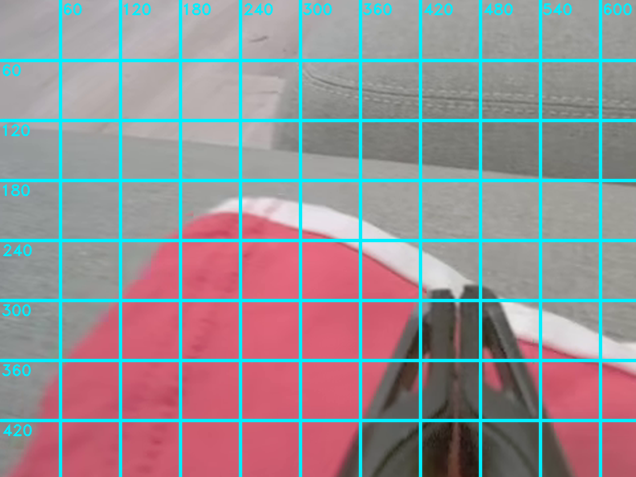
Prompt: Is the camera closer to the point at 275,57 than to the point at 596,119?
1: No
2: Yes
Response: 1

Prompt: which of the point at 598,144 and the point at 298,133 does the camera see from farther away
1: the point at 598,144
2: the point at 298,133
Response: 2

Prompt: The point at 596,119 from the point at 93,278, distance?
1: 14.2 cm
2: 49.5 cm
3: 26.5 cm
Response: 3

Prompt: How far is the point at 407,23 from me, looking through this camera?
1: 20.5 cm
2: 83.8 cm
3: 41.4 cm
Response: 3

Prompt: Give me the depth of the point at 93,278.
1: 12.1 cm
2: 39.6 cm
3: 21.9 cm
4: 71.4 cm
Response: 3

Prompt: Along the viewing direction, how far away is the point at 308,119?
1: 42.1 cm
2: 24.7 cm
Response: 1

